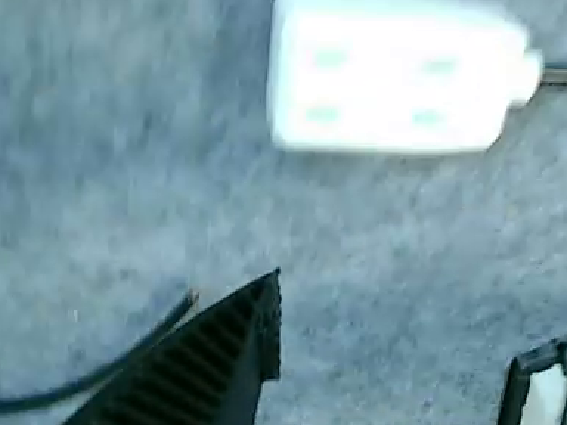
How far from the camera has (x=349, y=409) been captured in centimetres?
22.0

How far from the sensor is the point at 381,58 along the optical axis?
157mm

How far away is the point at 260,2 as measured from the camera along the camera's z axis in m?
0.152

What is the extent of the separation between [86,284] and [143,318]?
0.063ft

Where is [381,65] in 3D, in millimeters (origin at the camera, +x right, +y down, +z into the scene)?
(24, -35, 158)

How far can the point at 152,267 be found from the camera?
0.189 meters

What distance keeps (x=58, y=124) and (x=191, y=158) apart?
33mm

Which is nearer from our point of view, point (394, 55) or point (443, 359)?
point (394, 55)

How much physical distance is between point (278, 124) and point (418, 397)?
107mm

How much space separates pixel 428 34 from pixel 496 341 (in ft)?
0.330

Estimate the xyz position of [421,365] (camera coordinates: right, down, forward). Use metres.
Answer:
(0.043, 0.048, 0.209)

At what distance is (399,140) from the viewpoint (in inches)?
6.67

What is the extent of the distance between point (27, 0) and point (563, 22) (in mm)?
123

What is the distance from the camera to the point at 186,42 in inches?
6.17

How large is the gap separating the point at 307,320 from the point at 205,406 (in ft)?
0.333

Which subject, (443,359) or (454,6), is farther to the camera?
(443,359)

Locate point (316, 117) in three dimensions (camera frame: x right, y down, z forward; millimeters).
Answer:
(8, -24, 165)

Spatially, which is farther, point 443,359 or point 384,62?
point 443,359

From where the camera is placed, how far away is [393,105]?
0.164 metres

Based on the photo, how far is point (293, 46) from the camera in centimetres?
15.5

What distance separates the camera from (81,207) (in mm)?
179
